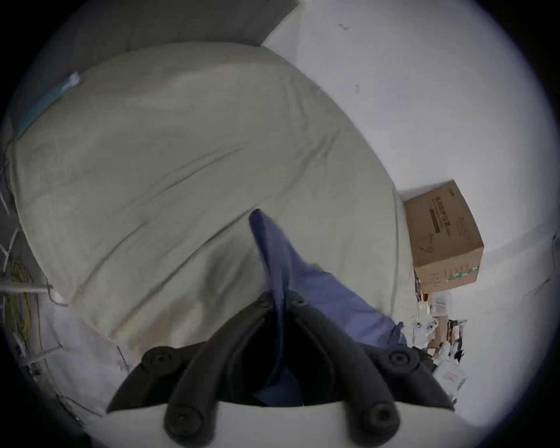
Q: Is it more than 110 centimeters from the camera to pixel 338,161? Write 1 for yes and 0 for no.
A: 0
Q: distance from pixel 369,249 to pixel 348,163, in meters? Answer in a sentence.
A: The segment joining pixel 369,249 and pixel 348,163 has a length of 0.286 meters.
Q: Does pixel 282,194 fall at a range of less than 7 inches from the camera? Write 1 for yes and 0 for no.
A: 0
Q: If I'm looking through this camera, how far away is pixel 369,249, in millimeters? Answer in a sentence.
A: From where the picture was taken, pixel 369,249 is about 401 millimeters away.
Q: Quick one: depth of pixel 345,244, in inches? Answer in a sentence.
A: Seen from the camera, pixel 345,244 lies at a depth of 13.0 inches.
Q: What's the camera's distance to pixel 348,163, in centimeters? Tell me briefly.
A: Pixel 348,163 lies at roughly 49.5 centimeters from the camera.
